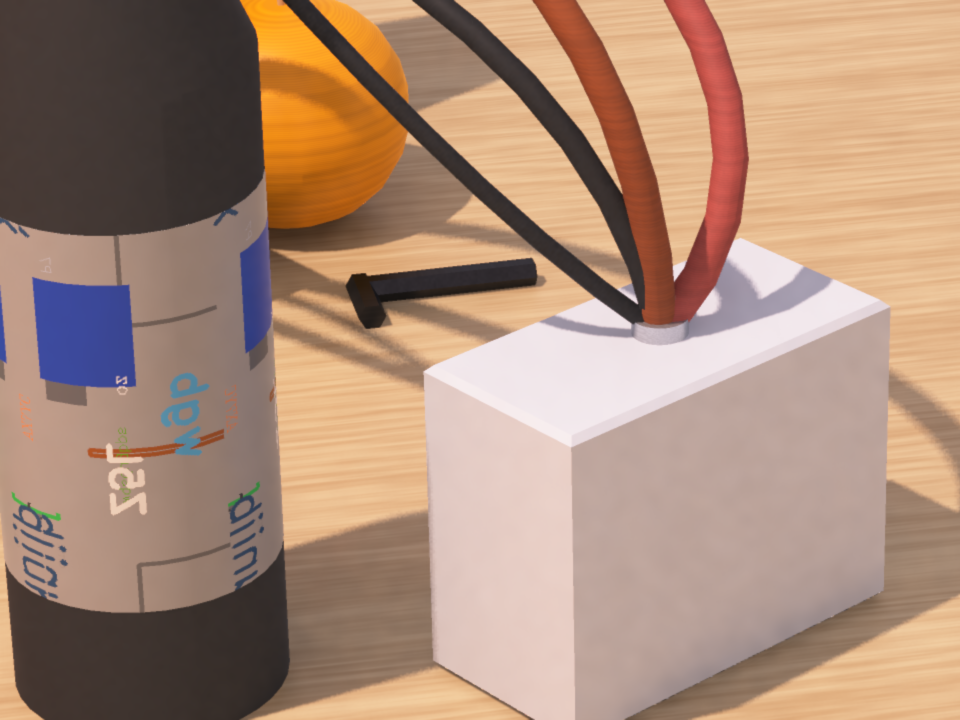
Input: How far is the hex key @ (434,284) from where the picture was taken in inches? Digits only.
Output: 53.2
Input: Would the surface at (495,567) be more than 60 in from the camera in this shot? (Y/N)
Output: N
Input: Give me the depth of the surface at (385,360). [inches] Digits only.
Output: 51.8
Input: How far does the camera sit from the surface at (613,403) in inches? Digits only.
Output: 42.8
Input: camera to the surface at (518,497) distance pls
[inches] Digits only.
Output: 43.1
Input: Guess how far the surface at (90,270) is from the lens. [inches] Digits only.
Output: 41.6
Input: What depth does the camera see the surface at (248,281) at in inches? Digits only.
Output: 42.5
